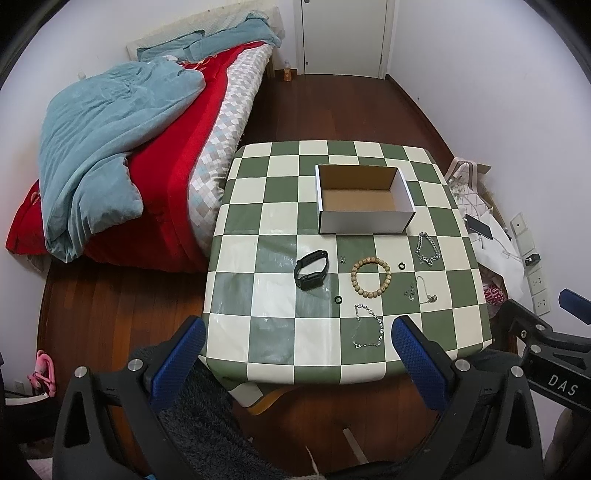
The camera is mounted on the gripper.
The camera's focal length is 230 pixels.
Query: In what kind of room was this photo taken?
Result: It was taken in a bedroom with white walls and a dark wooden floor.
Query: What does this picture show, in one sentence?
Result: A gripper with blue pads reaches toward a checkered table holding an open box, a black wristband, a beaded bracelet and several small pieces of jewelry, with a bed behind it.
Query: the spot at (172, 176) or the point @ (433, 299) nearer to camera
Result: The point @ (433, 299)
